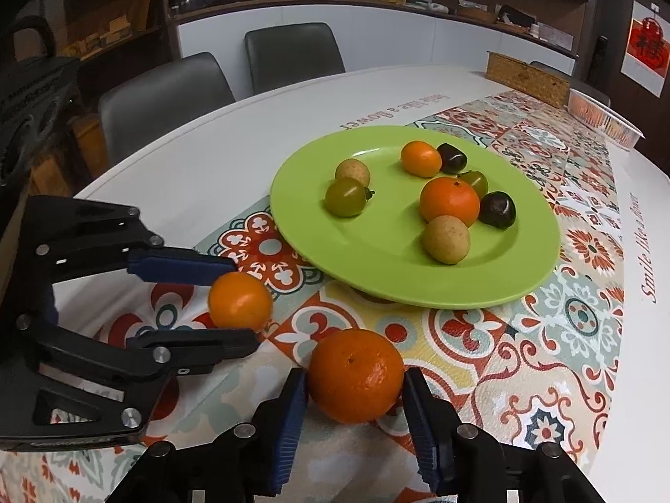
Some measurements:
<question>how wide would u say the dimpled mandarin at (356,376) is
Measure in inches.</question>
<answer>About 1.5 in.</answer>
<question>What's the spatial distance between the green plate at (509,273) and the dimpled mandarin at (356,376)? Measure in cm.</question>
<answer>About 11.1 cm.</answer>
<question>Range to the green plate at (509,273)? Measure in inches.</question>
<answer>About 6.1 in.</answer>
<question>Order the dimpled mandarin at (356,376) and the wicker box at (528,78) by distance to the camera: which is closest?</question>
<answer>The dimpled mandarin.</answer>
